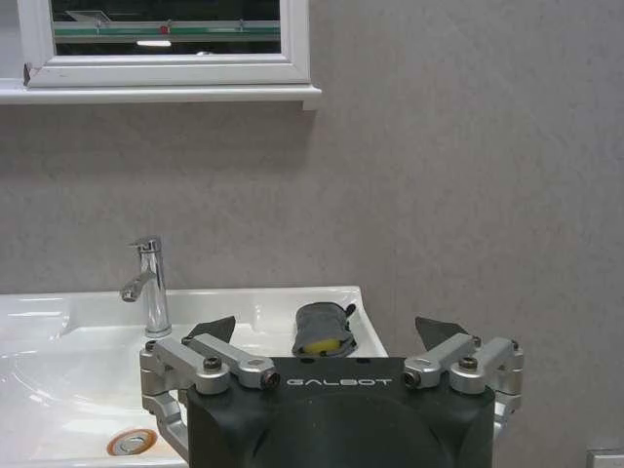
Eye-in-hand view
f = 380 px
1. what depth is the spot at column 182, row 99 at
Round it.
Around 65 centimetres.
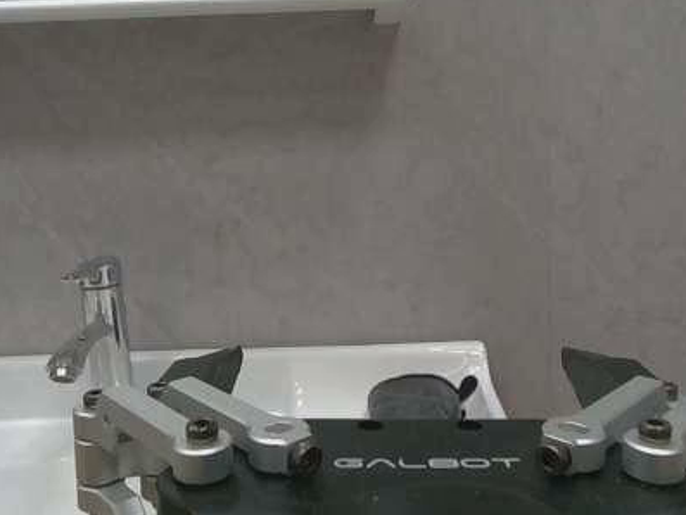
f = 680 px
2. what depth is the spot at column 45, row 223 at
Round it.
Around 78 centimetres.
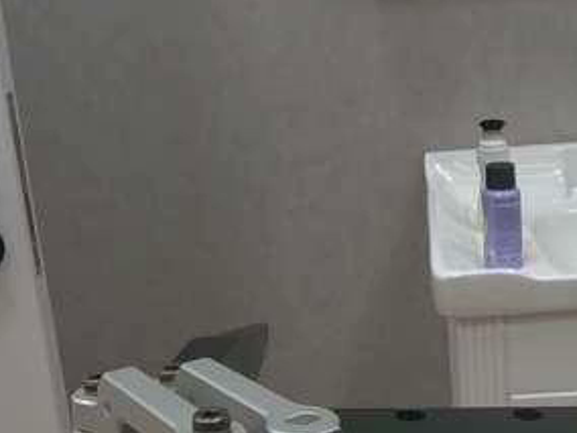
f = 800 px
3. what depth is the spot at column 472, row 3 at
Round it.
Around 116 centimetres.
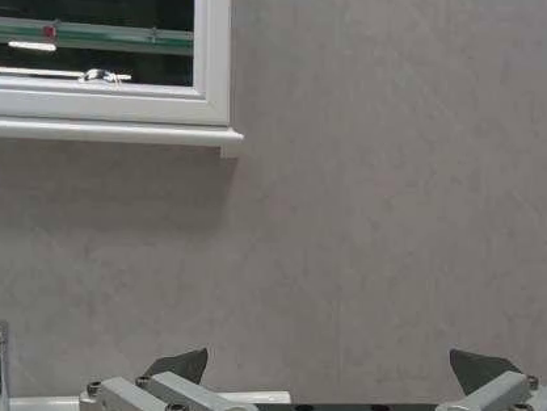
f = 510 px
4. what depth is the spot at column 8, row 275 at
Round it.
Around 76 centimetres.
